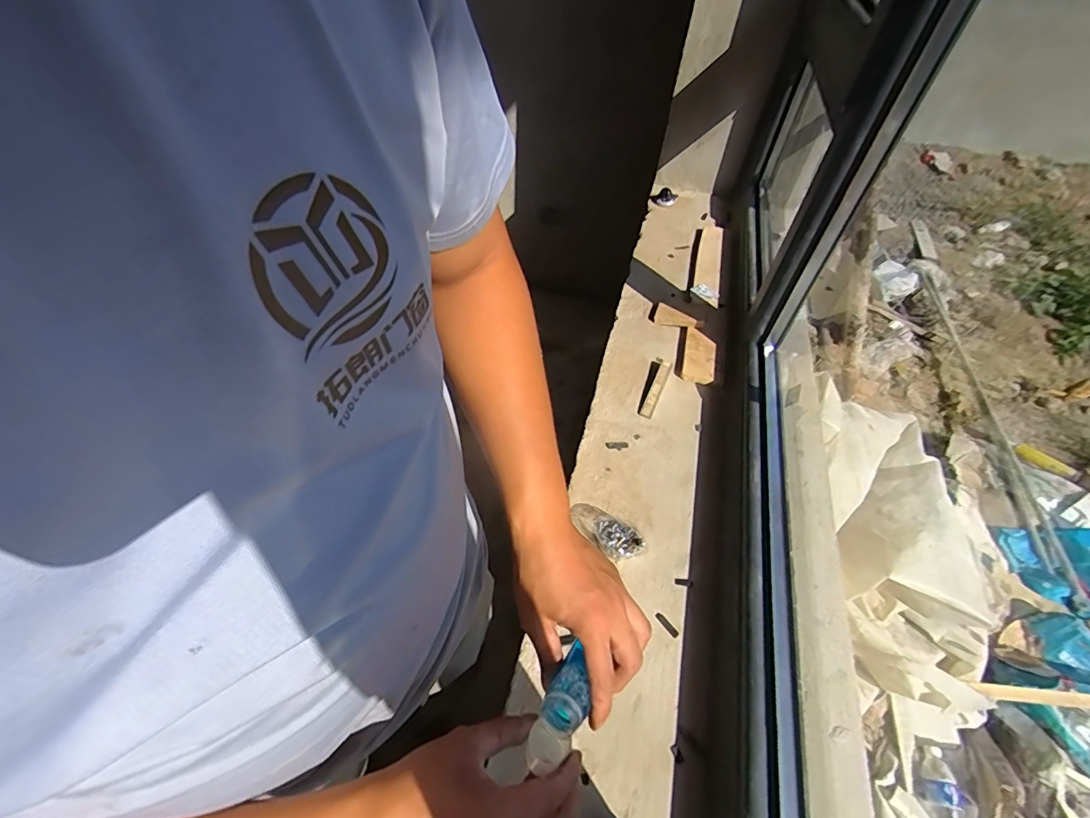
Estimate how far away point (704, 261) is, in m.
1.099
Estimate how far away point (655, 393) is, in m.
0.823
